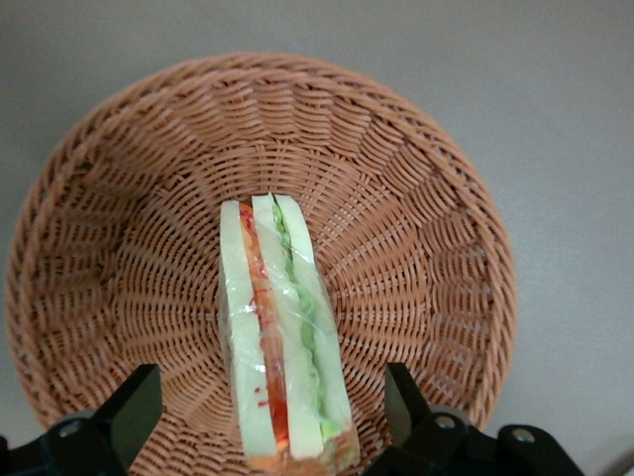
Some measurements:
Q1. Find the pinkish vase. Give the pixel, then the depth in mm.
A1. I can't find the pinkish vase in this picture.

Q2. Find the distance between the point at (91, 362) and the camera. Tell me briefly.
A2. The point at (91, 362) is at a depth of 251 millimetres.

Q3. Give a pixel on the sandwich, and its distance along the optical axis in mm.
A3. (281, 327), 168 millimetres

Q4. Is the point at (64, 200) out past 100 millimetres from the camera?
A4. yes

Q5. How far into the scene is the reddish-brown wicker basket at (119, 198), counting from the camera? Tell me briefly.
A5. In this image, the depth of the reddish-brown wicker basket at (119, 198) is roughly 243 millimetres.

